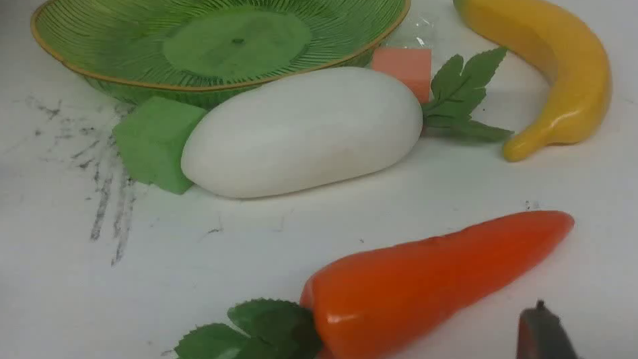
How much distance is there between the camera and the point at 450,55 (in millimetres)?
423

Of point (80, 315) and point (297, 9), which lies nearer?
point (80, 315)

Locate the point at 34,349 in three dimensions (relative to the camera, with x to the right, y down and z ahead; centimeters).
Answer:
(-11.8, 7.1, 26.3)

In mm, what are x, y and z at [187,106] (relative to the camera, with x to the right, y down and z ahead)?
(-70, -39, 334)

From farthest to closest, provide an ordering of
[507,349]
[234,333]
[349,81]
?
[349,81]
[507,349]
[234,333]

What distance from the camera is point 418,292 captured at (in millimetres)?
229

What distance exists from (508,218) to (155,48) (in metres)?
0.292

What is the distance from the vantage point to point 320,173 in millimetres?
309

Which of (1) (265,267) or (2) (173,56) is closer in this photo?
(1) (265,267)

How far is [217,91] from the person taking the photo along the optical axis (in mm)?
343

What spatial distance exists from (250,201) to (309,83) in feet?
0.225

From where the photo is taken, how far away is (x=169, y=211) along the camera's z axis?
1.056 feet

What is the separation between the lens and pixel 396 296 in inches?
8.81

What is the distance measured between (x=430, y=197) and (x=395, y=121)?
44 millimetres

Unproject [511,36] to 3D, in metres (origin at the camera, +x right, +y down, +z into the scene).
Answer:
(0.129, -0.096, 0.405)

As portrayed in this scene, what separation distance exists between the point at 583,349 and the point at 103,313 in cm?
20.4

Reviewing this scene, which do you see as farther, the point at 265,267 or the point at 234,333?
the point at 265,267

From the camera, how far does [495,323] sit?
0.251 m

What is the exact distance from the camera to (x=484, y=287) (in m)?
0.249

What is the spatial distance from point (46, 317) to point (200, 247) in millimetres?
71

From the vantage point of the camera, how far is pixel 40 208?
332 mm

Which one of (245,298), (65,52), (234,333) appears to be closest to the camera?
(234,333)
